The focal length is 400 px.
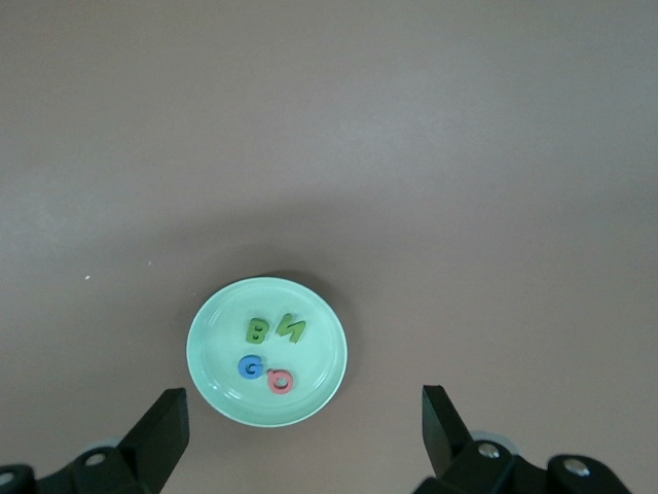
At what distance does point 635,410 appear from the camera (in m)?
0.535

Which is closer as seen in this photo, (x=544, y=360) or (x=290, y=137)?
(x=290, y=137)

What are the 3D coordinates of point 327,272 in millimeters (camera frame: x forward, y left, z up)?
(500, 5, -30)

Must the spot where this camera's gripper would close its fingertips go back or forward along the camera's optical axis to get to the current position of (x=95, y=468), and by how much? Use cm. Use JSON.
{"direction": "back", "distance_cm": 6.5}

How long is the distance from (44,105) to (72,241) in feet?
0.532

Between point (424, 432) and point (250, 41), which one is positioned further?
point (250, 41)

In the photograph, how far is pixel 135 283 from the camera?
0.501m

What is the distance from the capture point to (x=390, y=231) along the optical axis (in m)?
0.492

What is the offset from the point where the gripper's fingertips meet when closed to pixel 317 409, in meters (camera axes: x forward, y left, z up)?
(0.339, 0.007, -0.143)

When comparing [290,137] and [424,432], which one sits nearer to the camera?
[424,432]

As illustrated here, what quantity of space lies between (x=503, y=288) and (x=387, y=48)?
0.324m

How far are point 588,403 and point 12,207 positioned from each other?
785mm

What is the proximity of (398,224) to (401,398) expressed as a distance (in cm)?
23.3

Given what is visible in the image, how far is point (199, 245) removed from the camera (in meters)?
0.493

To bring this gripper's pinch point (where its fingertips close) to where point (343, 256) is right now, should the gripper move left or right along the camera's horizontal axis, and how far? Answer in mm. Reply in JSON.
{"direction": "right", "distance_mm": 26}

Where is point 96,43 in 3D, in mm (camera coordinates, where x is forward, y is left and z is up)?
(452, 270, 235)

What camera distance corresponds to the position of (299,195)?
48.4 centimetres

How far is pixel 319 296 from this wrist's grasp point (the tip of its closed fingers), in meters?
0.317

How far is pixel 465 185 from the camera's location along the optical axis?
483 millimetres

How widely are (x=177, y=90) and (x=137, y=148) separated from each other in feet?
0.278

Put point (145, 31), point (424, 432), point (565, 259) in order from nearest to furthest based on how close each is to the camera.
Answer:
1. point (424, 432)
2. point (145, 31)
3. point (565, 259)

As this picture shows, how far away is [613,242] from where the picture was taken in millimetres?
496

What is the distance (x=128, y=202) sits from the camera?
0.483 meters

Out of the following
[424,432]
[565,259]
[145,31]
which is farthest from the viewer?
[565,259]

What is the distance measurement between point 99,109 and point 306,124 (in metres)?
0.245

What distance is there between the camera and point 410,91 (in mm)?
464

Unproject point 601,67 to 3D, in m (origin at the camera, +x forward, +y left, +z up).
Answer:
(0.461, -0.316, 0.212)
